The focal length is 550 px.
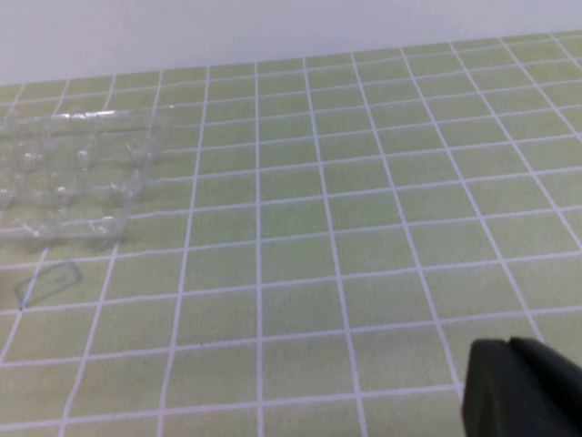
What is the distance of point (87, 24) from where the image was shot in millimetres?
508

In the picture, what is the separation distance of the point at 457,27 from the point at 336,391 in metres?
0.38

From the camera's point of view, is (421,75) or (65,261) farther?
(421,75)

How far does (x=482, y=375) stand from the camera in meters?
0.10

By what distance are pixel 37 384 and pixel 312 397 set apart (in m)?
0.14

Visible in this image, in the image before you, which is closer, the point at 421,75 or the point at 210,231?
the point at 210,231

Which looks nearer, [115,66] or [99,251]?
[99,251]

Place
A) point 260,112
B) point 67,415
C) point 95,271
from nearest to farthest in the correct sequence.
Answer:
point 67,415 → point 95,271 → point 260,112

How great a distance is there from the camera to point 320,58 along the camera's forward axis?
20.63 inches

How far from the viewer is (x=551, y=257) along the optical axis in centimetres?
32.1

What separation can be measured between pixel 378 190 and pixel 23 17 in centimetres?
36.9

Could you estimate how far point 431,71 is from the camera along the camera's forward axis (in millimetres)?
487

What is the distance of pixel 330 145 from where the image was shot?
1.383 ft

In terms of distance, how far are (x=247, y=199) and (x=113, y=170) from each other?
0.12 m

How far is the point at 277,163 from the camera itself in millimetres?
410

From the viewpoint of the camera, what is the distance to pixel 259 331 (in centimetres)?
29.9

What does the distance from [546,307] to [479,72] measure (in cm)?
25.5

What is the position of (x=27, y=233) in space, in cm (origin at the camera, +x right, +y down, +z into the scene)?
(-17.7, 0.2, 37.7)

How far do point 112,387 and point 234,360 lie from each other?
0.206ft

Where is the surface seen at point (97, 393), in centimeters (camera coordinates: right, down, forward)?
(-9.7, 8.3, 28.1)

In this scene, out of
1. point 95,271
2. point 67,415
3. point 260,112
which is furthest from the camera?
point 260,112

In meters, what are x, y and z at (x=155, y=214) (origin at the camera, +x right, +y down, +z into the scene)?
(-0.092, -0.011, 0.380)

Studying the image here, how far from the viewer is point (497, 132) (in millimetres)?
414
